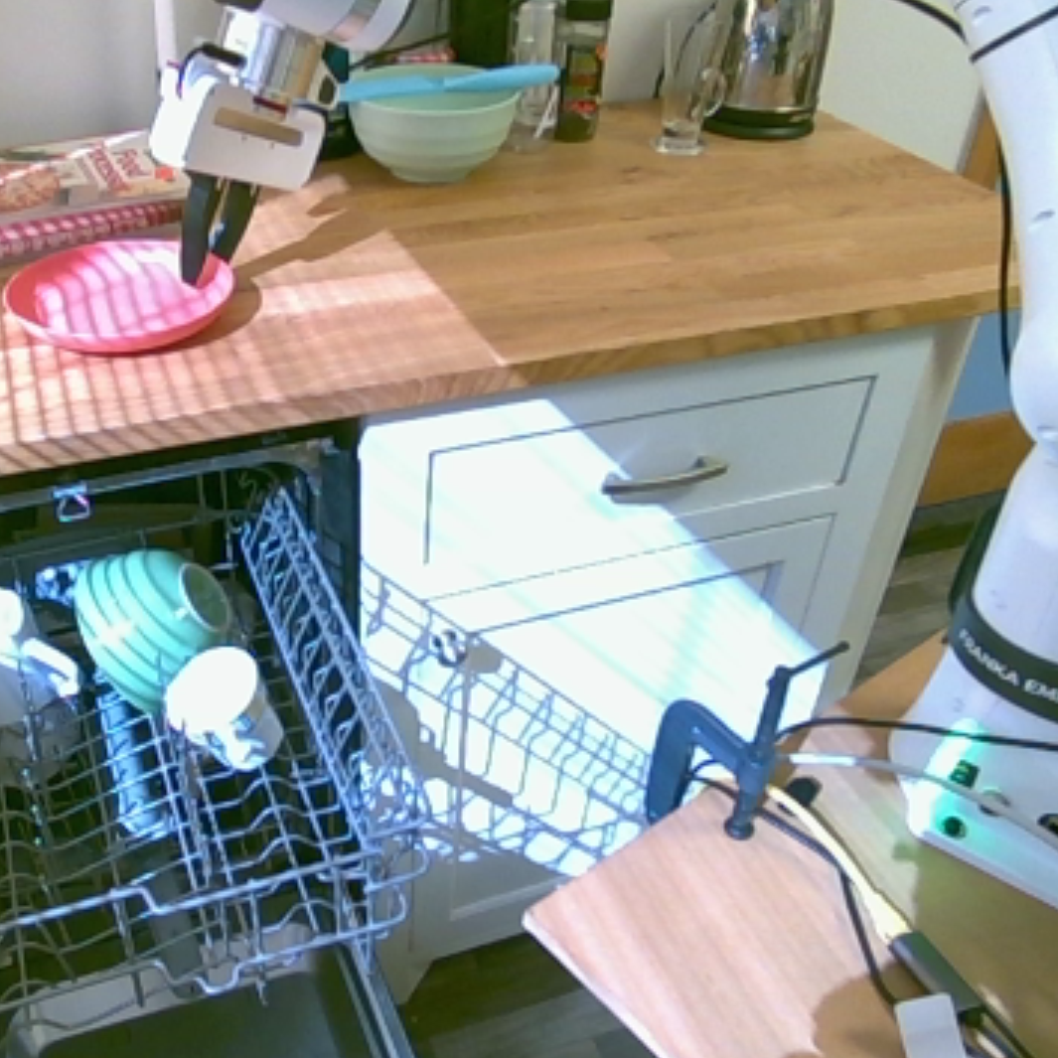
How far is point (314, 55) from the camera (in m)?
0.974
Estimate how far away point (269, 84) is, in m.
0.960
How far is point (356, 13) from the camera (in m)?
0.874
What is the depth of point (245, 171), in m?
1.013
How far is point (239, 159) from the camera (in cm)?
99.8
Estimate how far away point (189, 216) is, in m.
1.015
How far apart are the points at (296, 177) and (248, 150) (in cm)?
8.4
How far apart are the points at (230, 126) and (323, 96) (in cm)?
10.8
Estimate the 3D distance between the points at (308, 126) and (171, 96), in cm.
16.8
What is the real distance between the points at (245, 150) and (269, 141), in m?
0.033
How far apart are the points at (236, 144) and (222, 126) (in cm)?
2.8
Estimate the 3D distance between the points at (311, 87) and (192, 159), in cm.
13.2
